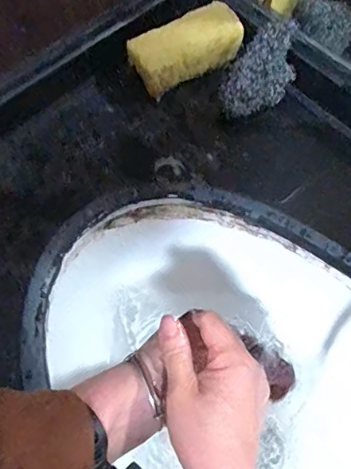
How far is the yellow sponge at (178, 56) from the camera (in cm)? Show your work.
Edges: (137, 73), (240, 20)
True span ≈ 12.5 cm
Apparent span = √((240 - 137)² + (73 - 20)²) = 116 px
Focal length ≈ 470 px
Distance = focal length × true span / apparent span = 470 × 12.5 / 116 = 50.6 cm
